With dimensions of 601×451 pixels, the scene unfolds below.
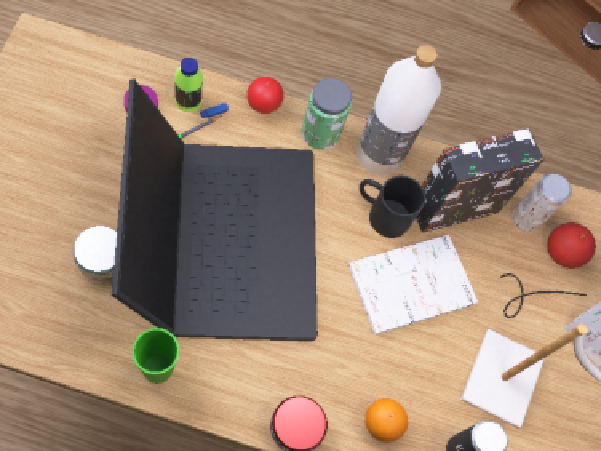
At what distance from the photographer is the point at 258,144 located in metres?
1.464

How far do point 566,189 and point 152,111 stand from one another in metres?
0.682

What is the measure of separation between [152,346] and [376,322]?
0.364 m

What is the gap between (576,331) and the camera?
1088 millimetres

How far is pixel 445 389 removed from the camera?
4.379ft

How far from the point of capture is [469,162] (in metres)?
1.265

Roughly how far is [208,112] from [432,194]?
0.424 metres

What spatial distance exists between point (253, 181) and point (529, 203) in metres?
0.469

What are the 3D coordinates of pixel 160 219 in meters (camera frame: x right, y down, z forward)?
(-0.221, -0.009, 1.288)

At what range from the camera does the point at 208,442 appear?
6.575 feet

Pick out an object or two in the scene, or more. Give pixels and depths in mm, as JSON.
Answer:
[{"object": "book", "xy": [411, 283], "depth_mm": 1386}, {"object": "laptop", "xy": [214, 234], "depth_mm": 1373}, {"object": "bottle", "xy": [189, 85], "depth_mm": 1395}, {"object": "can", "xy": [298, 424], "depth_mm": 1246}]

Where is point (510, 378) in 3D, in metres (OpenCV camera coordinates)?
(0.331, 0.241, 1.319)

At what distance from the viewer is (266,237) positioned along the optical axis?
138.3cm

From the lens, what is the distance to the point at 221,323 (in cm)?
131.5

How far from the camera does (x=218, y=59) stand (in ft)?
7.996
